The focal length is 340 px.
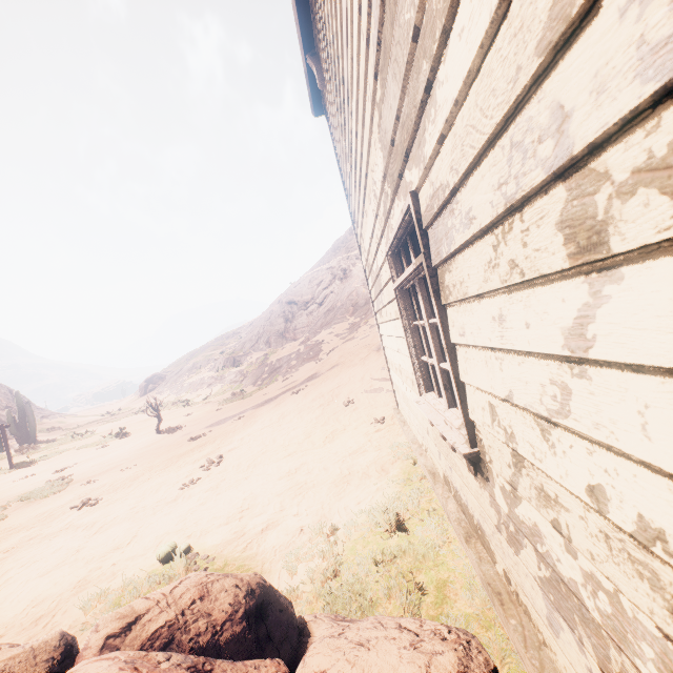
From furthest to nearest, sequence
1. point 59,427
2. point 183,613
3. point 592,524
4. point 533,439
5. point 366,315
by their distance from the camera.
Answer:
1. point 59,427
2. point 366,315
3. point 183,613
4. point 533,439
5. point 592,524

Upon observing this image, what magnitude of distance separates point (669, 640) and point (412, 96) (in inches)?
78.1

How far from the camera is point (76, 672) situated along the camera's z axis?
1286 mm

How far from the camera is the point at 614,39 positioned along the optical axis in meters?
0.55

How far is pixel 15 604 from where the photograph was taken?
16.2 ft

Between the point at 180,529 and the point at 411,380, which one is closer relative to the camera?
the point at 411,380

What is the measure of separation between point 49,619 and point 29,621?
0.31 m

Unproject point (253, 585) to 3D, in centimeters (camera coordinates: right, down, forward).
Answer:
(-55, 165, 223)

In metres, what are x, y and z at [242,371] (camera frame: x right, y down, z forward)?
(-8.12, 3.04, 29.03)

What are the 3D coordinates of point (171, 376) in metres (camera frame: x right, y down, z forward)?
(-22.94, 5.64, 46.91)

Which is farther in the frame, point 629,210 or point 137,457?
point 137,457

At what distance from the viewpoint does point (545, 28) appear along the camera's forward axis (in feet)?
2.22

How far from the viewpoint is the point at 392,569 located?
148 inches

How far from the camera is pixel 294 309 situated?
118 ft

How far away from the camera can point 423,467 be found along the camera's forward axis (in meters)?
3.87

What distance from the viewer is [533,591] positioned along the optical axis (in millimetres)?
1556

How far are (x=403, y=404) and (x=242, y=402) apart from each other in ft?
51.2

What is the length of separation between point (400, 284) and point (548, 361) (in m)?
1.99

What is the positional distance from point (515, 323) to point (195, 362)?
159 ft

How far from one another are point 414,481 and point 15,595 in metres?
6.45

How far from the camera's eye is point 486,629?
283 cm

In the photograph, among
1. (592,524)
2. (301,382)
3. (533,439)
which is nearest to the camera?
(592,524)
